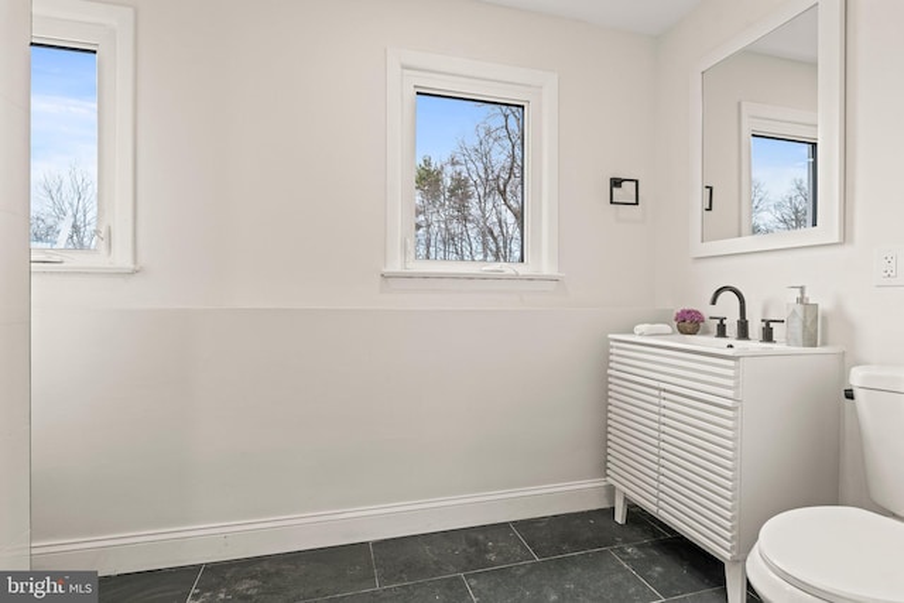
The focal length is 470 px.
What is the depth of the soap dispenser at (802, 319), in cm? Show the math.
Endpoints: (802, 284), (802, 347)
True size: about 21.5 cm
Size in pixels = 347 - 284 = 63 px
Distance = focal length * true size / size in pixels = 470 * 21.5 / 63 = 160.4 cm
